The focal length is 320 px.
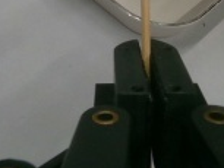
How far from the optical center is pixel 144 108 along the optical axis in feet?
0.255

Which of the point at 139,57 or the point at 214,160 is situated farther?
the point at 139,57

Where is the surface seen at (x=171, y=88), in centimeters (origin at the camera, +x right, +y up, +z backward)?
(1.4, -0.1, -7.7)

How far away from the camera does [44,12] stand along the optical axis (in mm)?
174

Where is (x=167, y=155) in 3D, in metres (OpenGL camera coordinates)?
(0.013, -0.016, -0.076)

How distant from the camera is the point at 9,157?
13.3cm

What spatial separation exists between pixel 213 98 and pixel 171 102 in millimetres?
95

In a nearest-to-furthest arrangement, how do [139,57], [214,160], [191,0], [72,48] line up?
[214,160]
[139,57]
[72,48]
[191,0]

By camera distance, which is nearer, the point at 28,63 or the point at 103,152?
the point at 103,152

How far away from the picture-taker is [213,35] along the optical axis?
184 mm

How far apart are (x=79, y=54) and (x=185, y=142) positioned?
100mm

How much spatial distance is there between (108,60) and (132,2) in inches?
1.75

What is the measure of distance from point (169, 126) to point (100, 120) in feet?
0.053

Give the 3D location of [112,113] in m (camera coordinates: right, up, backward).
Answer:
(0.000, -0.006, -0.072)

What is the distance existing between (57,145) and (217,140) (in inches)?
3.54

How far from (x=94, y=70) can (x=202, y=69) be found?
5.8 centimetres

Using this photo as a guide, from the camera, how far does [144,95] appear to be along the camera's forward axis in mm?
77

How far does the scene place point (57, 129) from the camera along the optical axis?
0.142 m

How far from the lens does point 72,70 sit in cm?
15.8

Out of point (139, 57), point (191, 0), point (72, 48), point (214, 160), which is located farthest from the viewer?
point (191, 0)

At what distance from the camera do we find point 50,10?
0.175 m

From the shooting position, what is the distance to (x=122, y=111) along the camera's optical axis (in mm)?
72

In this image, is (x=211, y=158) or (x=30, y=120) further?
(x=30, y=120)
